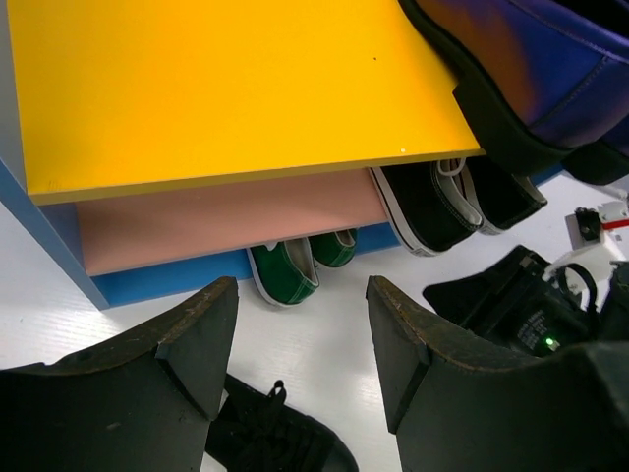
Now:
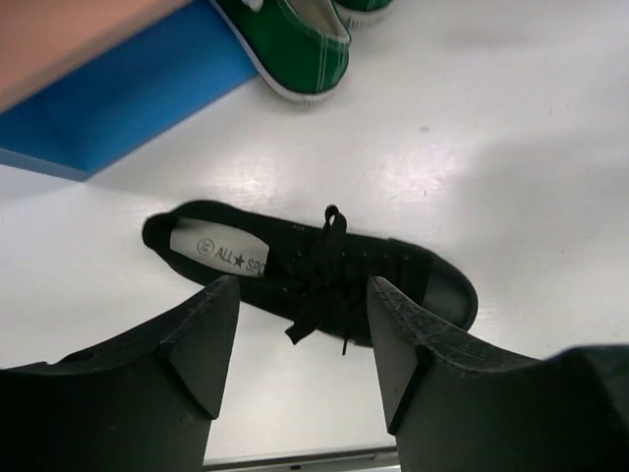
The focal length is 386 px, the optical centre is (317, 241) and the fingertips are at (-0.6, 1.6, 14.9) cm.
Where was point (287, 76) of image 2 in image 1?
[273, 289]
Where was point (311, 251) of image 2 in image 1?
[259, 409]
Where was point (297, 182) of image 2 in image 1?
[254, 356]
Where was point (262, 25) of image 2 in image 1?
[269, 257]
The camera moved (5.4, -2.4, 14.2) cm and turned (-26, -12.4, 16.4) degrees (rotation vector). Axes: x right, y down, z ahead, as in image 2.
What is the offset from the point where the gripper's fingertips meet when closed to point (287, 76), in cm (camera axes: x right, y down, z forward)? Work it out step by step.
Match in image 1: (273, 289)
Lens distortion: small
Without the rotation = (273, 289) rotated by (26, 12.4, -16.4) degrees = (347, 109)
Disparity in x = 347 − 287 = 60 px
Pixels from centre = 347 − 317 = 30 px
Depth = (focal length × move right − pixels from centre × move ahead) ÷ disparity = (386 × 5.4 − 30 × 14.2) ÷ 60 = (2084.4 − 426) ÷ 60 = 1658.4 ÷ 60 = 27.6 cm
Right of the camera ≈ -2.1 cm
Down from the camera ≈ -11.9 cm
From the fingertips = (right, down, depth) − fingertips = (-2.1, -11.9, 27.6) − (-0.6, 1.6, 14.9) = (-1.5, -13.5, 12.7) cm
Would the fingertips close on that exact spot? no
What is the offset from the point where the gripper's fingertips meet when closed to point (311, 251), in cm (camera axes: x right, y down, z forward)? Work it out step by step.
Match in image 1: (259, 409)
Lens distortion: small
Without the rotation = (259, 409) rotated by (26, 12.4, -16.4) degrees = (366, 223)
Disparity in x = 366 − 311 = 55 px
Pixels from centre = 366 − 317 = 49 px
Depth = (focal length × move right − pixels from centre × move ahead) ÷ disparity = (386 × 5.4 − 49 × 14.2) ÷ 55 = (2084.4 − 695.8) ÷ 55 = 1388.6 ÷ 55 = 25.2 cm
Right of the camera = (x − centre x) × depth ÷ focal length = (311 − 317) × 25.2 ÷ 386 = -0.4 cm
Down from the camera = (y − centre y) × depth ÷ focal length = (251 − 241) × 25.2 ÷ 386 = 0.7 cm
From the fingertips = (right, down, depth) − fingertips = (-0.4, 0.7, 25.2) − (-0.6, 1.6, 14.9) = (0.2, -0.9, 10.3) cm
Would the fingertips close on that exact spot? no
